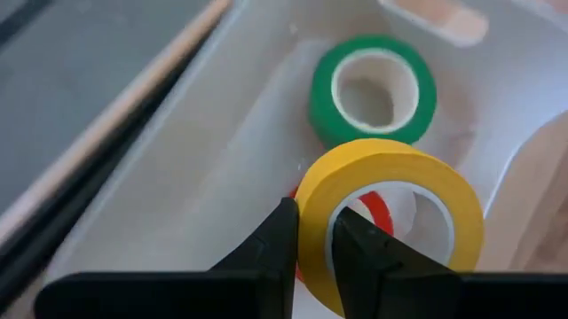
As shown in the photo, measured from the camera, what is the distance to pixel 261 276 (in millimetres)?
38

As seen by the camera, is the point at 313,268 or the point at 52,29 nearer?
the point at 313,268

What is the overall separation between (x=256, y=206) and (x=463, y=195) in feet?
0.422

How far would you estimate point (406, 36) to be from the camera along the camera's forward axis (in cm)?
20.2

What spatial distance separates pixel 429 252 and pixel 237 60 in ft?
0.576

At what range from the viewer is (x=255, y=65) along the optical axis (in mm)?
213

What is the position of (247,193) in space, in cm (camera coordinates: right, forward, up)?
(-2.7, 19.6, -2.1)

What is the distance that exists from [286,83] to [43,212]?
0.621 ft

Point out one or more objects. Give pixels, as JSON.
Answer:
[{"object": "green roll", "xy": [373, 89]}, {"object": "yellow tape roll", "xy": [390, 221]}]

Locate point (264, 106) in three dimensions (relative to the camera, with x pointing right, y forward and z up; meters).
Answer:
(-0.016, 0.209, 0.041)

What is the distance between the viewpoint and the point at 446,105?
7.88 inches

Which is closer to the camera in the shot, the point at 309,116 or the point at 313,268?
the point at 313,268

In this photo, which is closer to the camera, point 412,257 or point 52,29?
point 412,257

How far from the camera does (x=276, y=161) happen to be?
0.202 metres

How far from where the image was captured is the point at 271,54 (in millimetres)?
215

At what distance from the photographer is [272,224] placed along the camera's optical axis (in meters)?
0.083

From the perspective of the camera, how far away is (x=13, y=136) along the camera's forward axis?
20.3 cm

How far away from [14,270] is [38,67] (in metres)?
0.146
